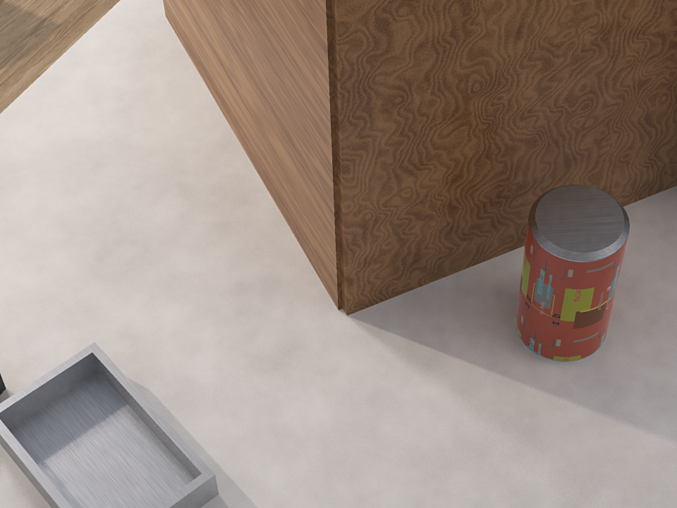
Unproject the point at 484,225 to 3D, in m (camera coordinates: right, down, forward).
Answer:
(0.106, -0.021, 1.000)

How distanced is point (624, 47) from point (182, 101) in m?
0.396

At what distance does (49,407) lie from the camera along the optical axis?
95.9 cm

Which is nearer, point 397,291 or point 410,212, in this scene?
point 410,212

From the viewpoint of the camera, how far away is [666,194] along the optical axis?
3.519ft

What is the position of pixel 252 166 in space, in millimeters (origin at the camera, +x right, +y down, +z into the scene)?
(-69, -70, 1102)

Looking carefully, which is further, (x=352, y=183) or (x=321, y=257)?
(x=321, y=257)

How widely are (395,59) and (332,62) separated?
1.58 inches

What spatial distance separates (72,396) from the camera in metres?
0.965

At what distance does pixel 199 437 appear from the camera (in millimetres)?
945

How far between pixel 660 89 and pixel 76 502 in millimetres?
494

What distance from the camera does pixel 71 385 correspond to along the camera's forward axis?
0.967 m

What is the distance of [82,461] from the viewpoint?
932 millimetres

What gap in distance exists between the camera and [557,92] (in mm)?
924

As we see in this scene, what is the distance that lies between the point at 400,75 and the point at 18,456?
355mm

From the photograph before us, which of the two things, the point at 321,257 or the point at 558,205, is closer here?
the point at 558,205

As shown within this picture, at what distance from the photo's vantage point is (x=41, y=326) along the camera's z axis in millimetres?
1007

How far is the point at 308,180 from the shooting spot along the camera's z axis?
95.7 cm

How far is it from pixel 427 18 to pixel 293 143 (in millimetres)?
179

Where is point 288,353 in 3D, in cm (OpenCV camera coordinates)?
(-3.6, 7.1, 98.7)

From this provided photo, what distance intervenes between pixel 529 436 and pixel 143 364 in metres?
0.278
